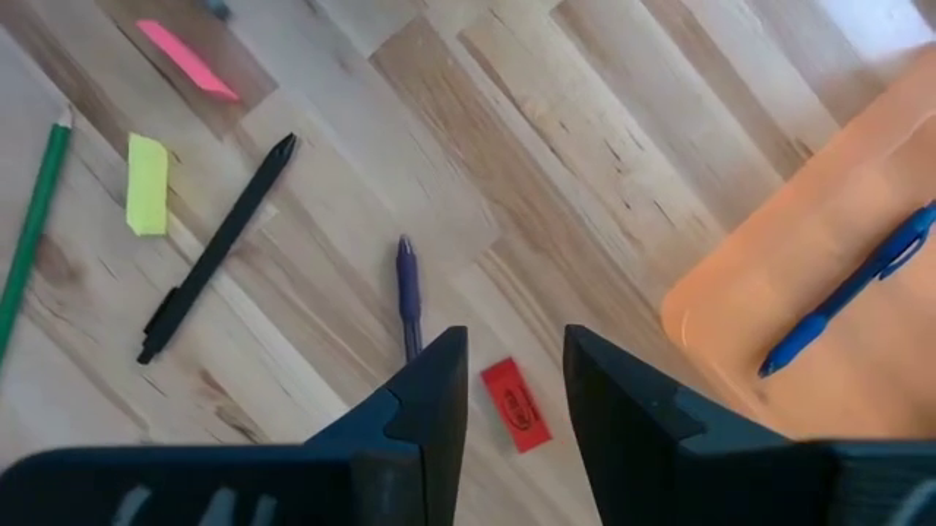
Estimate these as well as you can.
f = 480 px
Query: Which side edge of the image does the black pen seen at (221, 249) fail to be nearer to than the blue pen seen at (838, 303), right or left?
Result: Right
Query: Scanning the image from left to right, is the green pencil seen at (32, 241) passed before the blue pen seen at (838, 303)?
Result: Yes
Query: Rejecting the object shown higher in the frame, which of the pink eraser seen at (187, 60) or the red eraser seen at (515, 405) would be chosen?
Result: The red eraser
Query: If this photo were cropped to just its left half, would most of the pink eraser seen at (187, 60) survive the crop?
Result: Yes
